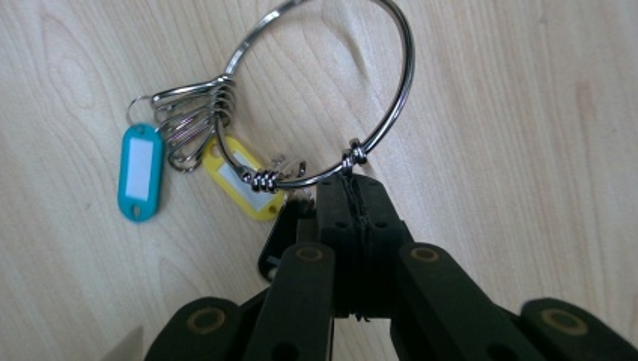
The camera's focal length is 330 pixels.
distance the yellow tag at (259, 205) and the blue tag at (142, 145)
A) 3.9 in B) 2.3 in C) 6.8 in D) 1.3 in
B)
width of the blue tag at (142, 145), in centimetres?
1.7 cm
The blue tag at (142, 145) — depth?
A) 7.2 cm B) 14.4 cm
B)
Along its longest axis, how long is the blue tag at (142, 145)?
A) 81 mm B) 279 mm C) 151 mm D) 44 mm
D)
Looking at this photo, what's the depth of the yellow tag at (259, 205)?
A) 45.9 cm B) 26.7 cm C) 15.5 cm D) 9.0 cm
C)
